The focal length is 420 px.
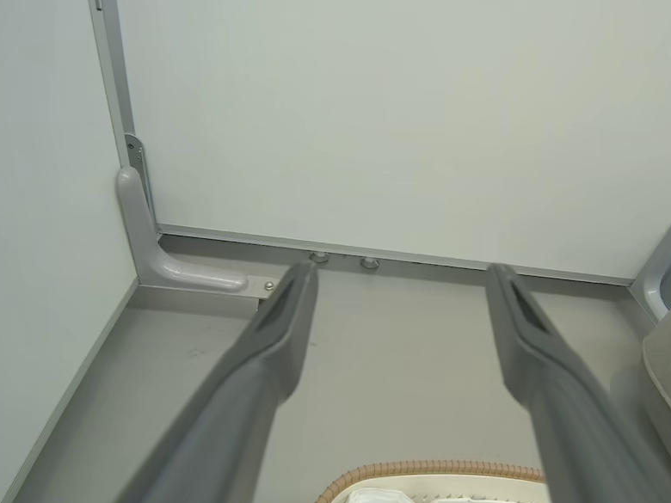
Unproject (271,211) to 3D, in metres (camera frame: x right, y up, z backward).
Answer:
(-0.106, 0.070, -0.730)

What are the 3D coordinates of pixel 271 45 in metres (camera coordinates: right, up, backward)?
(-0.084, 0.277, -0.569)

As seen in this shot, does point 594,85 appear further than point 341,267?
No

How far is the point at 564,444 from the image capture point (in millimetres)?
61

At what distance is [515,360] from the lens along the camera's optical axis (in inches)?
3.10

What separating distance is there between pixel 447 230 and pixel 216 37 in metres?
0.47

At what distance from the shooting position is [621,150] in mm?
628

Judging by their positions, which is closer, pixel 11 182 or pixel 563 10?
pixel 11 182

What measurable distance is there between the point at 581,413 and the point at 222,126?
650 millimetres

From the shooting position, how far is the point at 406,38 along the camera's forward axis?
0.55 metres

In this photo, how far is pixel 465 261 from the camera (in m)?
0.78

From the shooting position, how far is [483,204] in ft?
2.30

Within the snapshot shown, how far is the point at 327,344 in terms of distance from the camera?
695mm

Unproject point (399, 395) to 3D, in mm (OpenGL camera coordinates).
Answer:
(99, -220, -628)

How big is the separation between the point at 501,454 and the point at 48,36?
70.5 centimetres

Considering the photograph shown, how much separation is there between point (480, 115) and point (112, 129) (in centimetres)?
49.3

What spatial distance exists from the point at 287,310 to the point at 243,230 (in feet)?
2.25

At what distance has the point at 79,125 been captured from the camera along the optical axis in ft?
1.51

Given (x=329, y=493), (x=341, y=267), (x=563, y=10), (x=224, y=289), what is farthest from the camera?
(x=341, y=267)

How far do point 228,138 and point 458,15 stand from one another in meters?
0.37

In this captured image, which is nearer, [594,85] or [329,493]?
[329,493]

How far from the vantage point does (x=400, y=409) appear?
0.61 metres

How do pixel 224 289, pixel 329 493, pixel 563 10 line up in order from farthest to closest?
1. pixel 224 289
2. pixel 563 10
3. pixel 329 493
